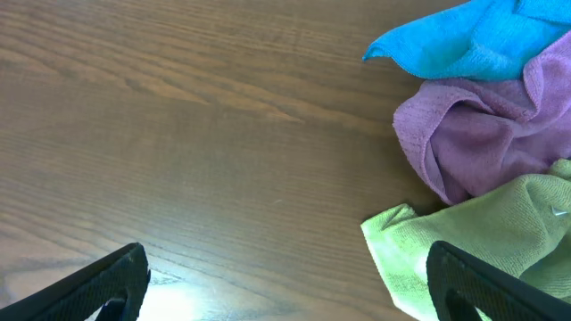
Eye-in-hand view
how far ahead along the gripper direction is the mauve cloth at (484, 130)
(Unit: inches)
Answer: About 6.7 inches.
What's the horizontal offset of the mauve cloth at (484, 130) from the tool tip in this view, in inches?
Answer: Right by 6.9 inches.
